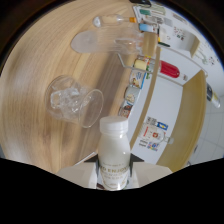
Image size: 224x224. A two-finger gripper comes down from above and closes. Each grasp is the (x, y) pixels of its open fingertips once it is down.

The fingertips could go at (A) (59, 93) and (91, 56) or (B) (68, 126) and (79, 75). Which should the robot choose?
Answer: B

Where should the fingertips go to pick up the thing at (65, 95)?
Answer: [[66, 127], [86, 78]]

